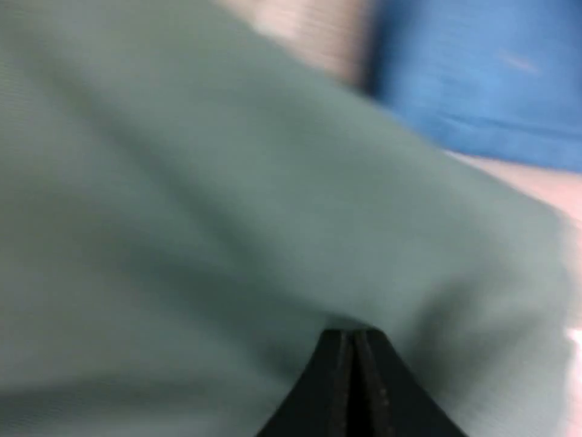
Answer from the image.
- The point at [393, 260] — depth (centimetres)?
- 12.0 centimetres
- From this vantage point, how far off is the point at [370, 385] (centimetres)?
- 9.0 centimetres
- Quick check: how far is the point at [264, 125] from the point at [459, 374] (centimetres)?
- 7.0 centimetres
